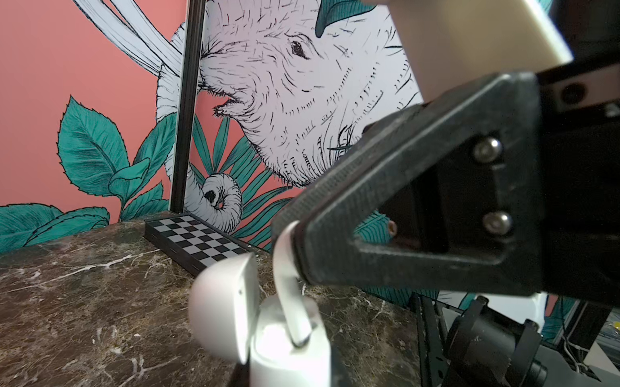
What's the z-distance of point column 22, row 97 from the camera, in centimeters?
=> approx. 44.7 cm
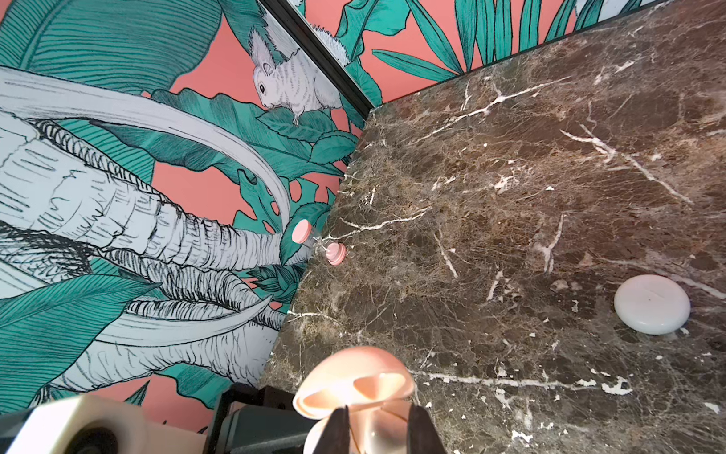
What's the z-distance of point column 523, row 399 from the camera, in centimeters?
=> approx. 28.8 cm
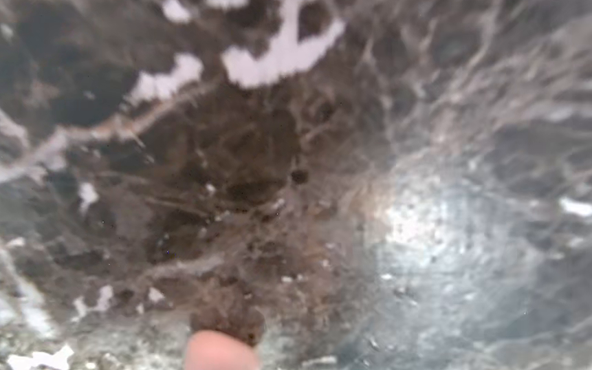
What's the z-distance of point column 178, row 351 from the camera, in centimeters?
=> approx. 10.9 cm
